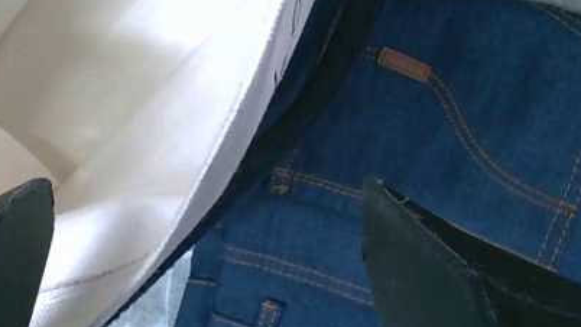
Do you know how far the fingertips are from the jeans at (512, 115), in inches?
8.5 in
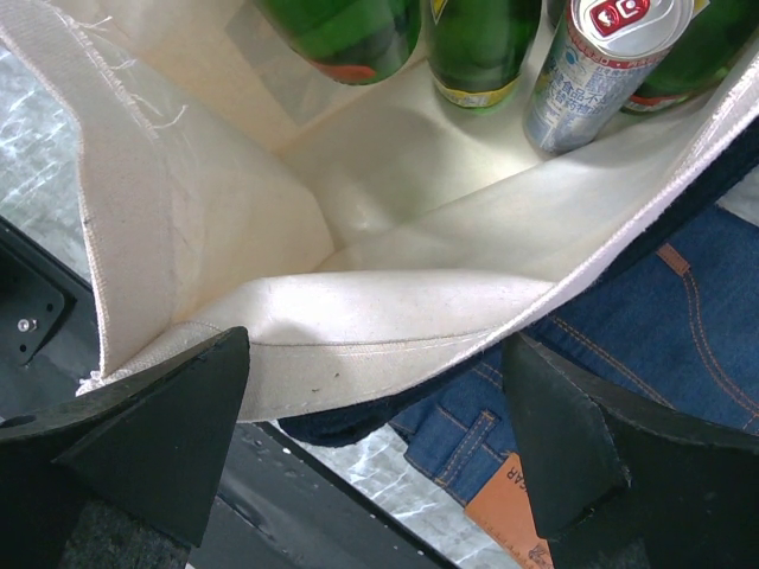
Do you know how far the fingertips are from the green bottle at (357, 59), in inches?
5.2 in
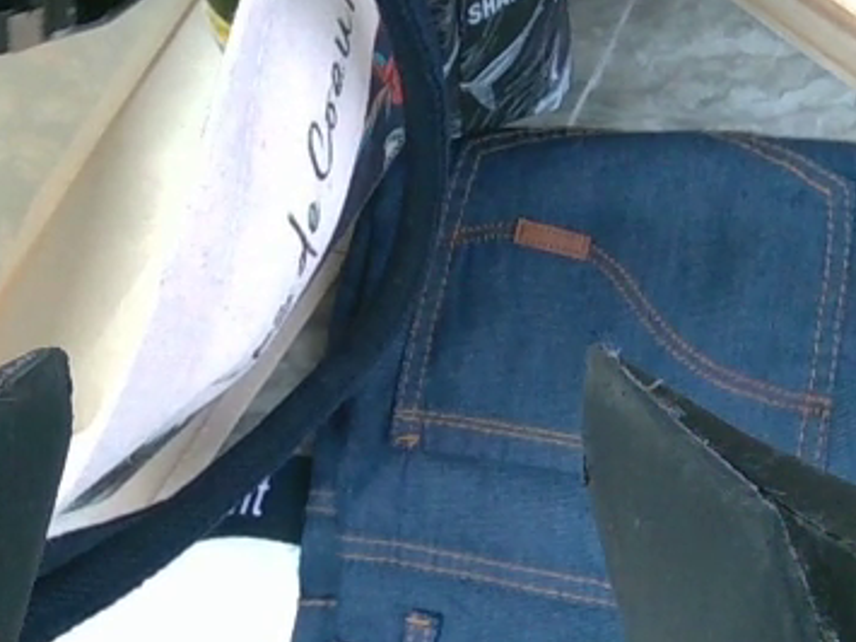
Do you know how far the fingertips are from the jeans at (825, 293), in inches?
10.3 in
